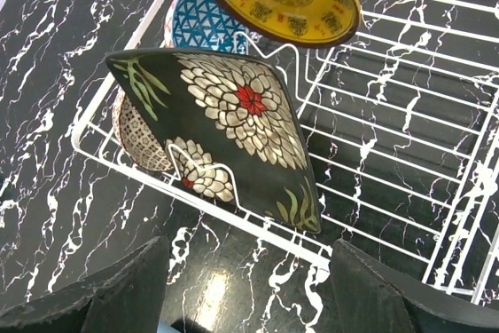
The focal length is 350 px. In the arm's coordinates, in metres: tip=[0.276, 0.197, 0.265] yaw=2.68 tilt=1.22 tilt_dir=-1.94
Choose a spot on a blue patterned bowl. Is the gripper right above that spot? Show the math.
Blue patterned bowl: pixel (198, 23)
Spot straight below the gripper: (308, 293)
Error right in the picture ≈ -0.109 m
Error up in the picture ≈ 0.327 m
Picture right, in the arm's axes = (cos(yaw), sin(yaw)) = (cos(2.68), sin(2.68)) = (-0.895, 0.445)
Picture up, in the arm's axes = (-sin(yaw), cos(yaw)) = (-0.445, -0.895)
Move = error right × picture right + error up × picture up = -0.109 × (-0.895, 0.445) + 0.327 × (-0.445, -0.895) = (-0.048, -0.341) m
Goal = tip + move = (0.276, 0.197) + (-0.048, -0.341) = (0.228, -0.144) m
Length of the move = √((-0.048)² + (-0.341)²) = 0.344 m
Lined up (within 0.02 m)? 0.344 ≥ 0.02, so no
